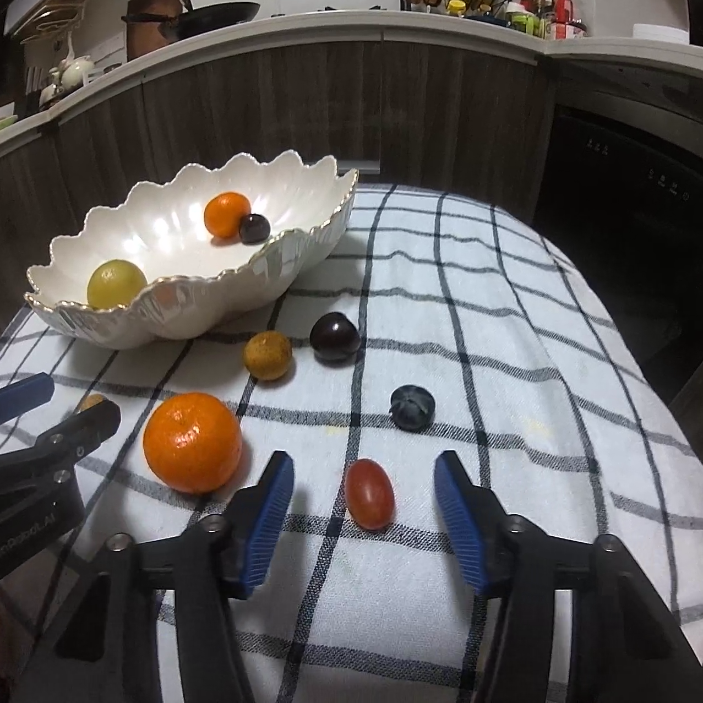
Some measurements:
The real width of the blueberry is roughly two centimetres.
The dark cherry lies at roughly eighteen centimetres from the camera.
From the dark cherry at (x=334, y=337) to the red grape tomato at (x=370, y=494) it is nine centimetres.
